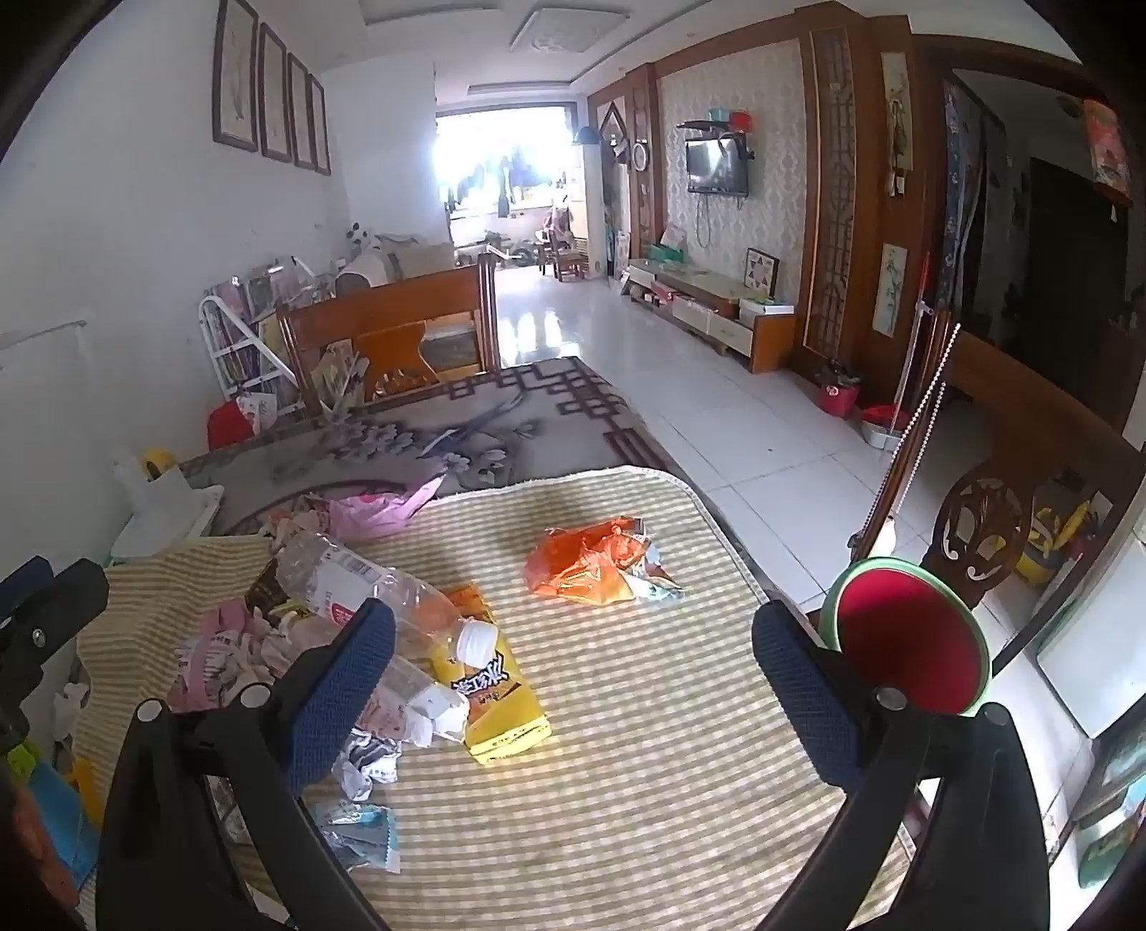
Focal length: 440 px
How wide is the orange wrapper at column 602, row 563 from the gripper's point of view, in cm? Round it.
6

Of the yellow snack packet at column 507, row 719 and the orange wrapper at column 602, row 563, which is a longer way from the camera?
orange wrapper

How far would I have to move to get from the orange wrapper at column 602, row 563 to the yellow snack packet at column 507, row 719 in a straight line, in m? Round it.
0.14

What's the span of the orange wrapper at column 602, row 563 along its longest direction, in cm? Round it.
11

